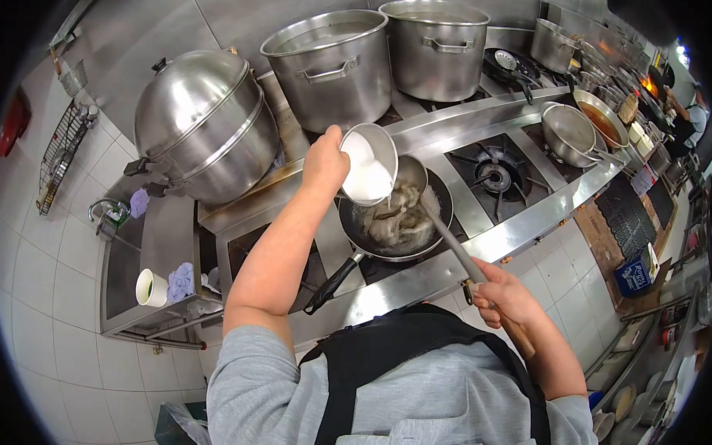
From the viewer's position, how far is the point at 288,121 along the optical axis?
0.813 m

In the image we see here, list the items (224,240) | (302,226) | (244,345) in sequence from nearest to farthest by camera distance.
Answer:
(244,345) < (302,226) < (224,240)

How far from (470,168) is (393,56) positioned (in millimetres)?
457

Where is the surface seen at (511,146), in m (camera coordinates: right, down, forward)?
(0.574, -0.284, 0.730)

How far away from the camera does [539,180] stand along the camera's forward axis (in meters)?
0.638

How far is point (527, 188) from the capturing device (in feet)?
2.154

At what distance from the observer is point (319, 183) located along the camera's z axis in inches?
13.53

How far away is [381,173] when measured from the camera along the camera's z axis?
20.03 inches

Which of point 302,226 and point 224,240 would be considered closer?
point 302,226

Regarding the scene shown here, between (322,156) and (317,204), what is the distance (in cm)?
7.4

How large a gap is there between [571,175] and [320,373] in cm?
99.5

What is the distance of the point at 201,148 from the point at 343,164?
414 mm

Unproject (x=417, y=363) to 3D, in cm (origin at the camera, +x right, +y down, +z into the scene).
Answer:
(6.2, 14.5, 21.1)

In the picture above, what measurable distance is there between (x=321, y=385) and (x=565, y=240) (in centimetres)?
181.5

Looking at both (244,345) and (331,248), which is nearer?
(244,345)

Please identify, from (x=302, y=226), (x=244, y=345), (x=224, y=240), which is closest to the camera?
(x=244, y=345)

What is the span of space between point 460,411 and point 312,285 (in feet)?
1.716

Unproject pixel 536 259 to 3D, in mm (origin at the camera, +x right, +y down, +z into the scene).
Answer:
(1160, 235, 1219)

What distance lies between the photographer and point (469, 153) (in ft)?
2.462

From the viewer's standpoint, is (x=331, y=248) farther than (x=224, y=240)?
No

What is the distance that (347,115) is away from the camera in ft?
2.284

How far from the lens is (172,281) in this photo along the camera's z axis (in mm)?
578

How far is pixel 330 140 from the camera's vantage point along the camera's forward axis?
0.358 m
